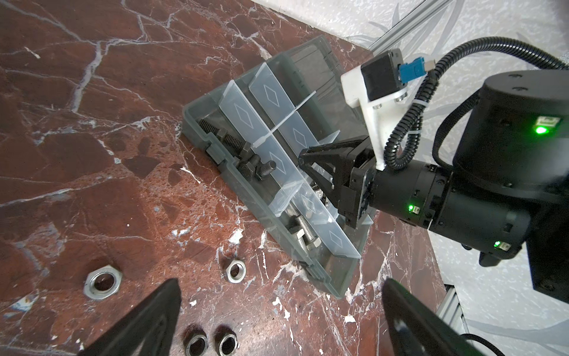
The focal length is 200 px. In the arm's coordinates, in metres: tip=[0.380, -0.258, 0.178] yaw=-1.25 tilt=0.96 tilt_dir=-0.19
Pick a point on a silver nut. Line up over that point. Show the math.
Silver nut: pixel (101, 286)
Going straight down, the gripper lands at: (196, 269)
Gap right in the image ≈ -0.080 m
Gap up in the image ≈ -0.008 m
Image right, in the arm's axes = (cos(yaw), sin(yaw)) = (cos(-1.25), sin(-1.25)) = (0.315, -0.949)
Image up, in the arm's axes = (-sin(yaw), cos(yaw)) = (0.949, 0.315)
Move = gap right * image right + gap up * image up = -0.080 * (0.315, -0.949) + (-0.008) * (0.949, 0.315) = (-0.033, 0.073) m
Target = tip + move = (0.380, -0.258) + (-0.033, 0.073) = (0.347, -0.185) m
Length of the move = sqrt((-0.033)^2 + 0.073^2) = 0.080 m
Lined up before moving (within 0.02 m)? 0.080 >= 0.02, so no
